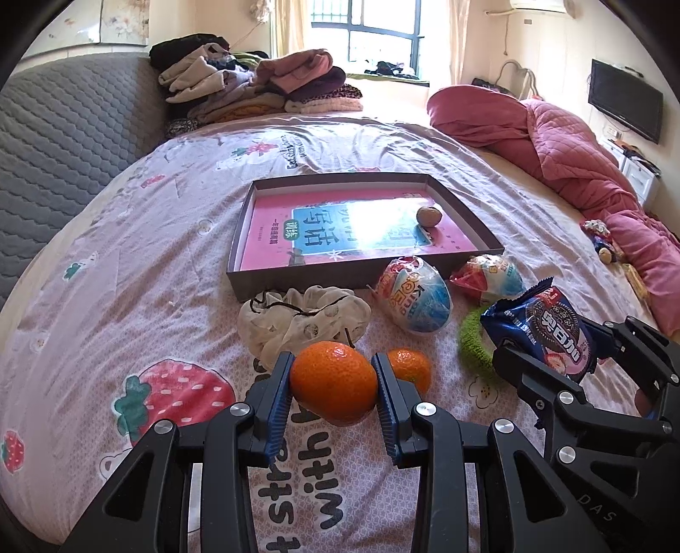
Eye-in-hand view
The spot at pixel column 151, row 137 and the spot at pixel column 339, row 517: which of them is farther from the lens? Reply in plain English.
Answer:
In this photo, of the spot at pixel column 151, row 137 and the spot at pixel column 339, row 517, the more distant one is the spot at pixel column 151, row 137.
The spot at pixel column 540, row 393 and the spot at pixel column 199, row 229: how much farther off is the second one? I need it in mm. Roughly is fine. Reply in plain English.
Answer:
The spot at pixel column 199, row 229 sits deeper in the scene than the spot at pixel column 540, row 393, by 241 mm.
What's the camera depth reading for the spot at pixel column 364, row 203? I need it in mm. Roughly is fine. Reply in plain English.
Answer:
By my estimate, the spot at pixel column 364, row 203 is 375 mm from the camera.
Of the spot at pixel column 388, row 286 and the spot at pixel column 201, row 85, is the latter farther from the camera? True or false?
Answer:
True.
